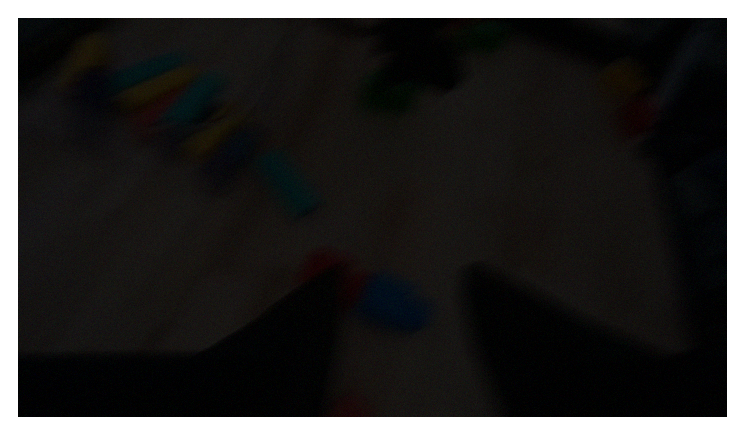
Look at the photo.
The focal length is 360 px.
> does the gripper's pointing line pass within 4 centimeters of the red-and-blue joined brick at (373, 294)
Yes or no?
No
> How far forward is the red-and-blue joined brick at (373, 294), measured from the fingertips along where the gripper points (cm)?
15.4
